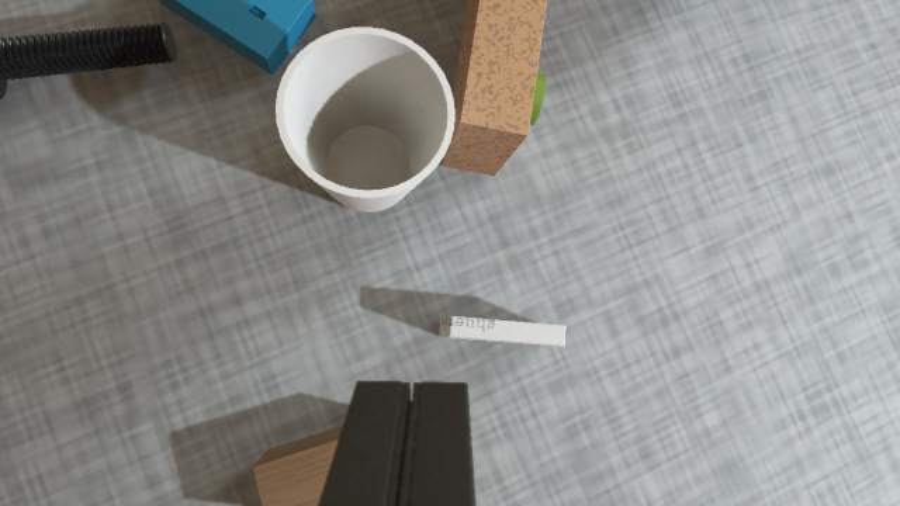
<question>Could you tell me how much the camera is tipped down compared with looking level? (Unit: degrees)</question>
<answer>About 79°.</answer>
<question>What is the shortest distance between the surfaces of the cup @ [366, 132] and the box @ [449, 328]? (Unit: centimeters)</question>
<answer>About 6.1 centimeters.</answer>
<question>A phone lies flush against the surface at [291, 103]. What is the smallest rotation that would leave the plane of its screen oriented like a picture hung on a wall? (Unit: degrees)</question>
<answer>About 8°.</answer>
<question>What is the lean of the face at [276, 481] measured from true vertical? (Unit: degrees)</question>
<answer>About 90°.</answer>
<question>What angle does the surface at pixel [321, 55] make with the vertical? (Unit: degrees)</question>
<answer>About 8°.</answer>
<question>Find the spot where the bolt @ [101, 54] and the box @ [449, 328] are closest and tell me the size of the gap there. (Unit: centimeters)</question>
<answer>About 19.1 centimeters.</answer>
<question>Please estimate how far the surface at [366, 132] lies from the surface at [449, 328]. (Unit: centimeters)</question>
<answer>About 12.0 centimeters.</answer>
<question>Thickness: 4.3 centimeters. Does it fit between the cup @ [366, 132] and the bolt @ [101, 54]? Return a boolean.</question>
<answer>True</answer>
